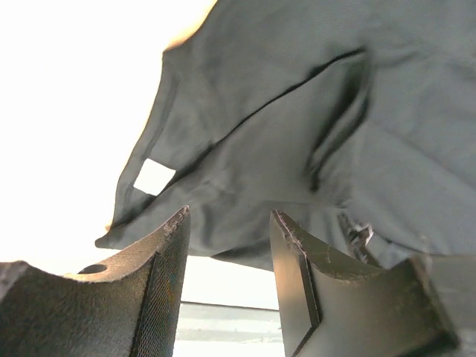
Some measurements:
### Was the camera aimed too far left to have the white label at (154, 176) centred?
no

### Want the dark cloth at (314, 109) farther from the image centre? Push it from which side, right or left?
left

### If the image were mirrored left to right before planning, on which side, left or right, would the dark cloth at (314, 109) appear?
left

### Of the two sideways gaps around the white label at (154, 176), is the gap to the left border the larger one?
no

